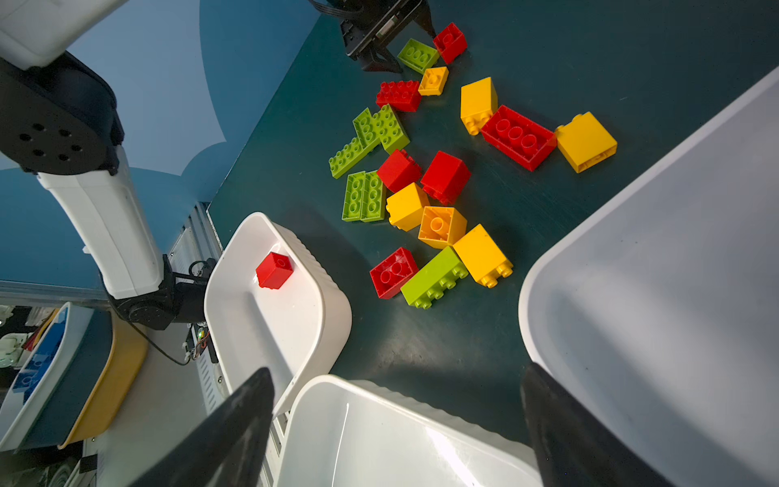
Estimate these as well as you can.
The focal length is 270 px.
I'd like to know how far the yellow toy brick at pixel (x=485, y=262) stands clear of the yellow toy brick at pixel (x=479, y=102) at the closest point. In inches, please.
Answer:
4 inches
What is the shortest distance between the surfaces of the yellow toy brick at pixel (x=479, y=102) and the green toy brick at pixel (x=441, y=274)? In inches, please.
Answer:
5 inches
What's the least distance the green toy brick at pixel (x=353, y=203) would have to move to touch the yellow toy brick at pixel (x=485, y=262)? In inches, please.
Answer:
6 inches
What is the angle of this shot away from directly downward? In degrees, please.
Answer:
37 degrees
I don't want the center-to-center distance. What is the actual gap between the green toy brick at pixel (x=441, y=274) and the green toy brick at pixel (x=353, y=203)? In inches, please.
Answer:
5 inches
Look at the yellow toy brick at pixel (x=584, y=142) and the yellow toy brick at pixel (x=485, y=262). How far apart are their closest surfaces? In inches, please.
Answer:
3 inches
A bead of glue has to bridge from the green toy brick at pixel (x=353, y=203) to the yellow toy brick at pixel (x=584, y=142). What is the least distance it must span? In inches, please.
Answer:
9 inches
